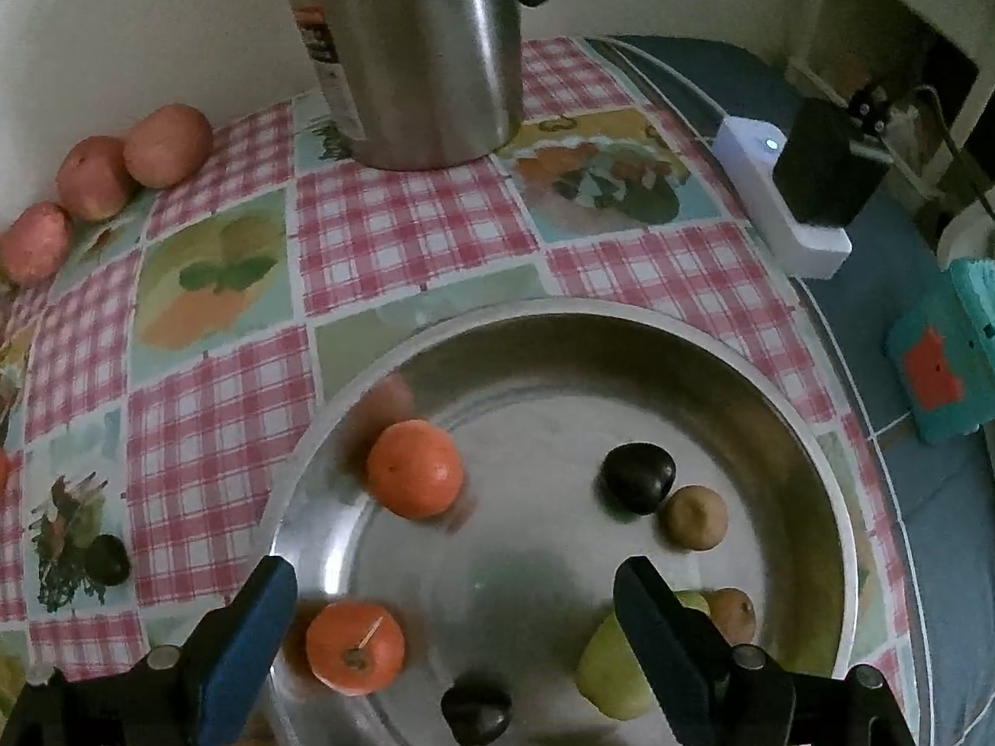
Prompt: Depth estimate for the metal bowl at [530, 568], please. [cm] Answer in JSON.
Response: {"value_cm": 17.5}

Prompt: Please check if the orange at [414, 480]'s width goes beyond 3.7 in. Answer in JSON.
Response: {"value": false}

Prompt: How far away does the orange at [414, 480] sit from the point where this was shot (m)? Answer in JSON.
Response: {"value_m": 0.162}

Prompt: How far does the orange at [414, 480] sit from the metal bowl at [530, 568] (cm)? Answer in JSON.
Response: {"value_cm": 5.8}

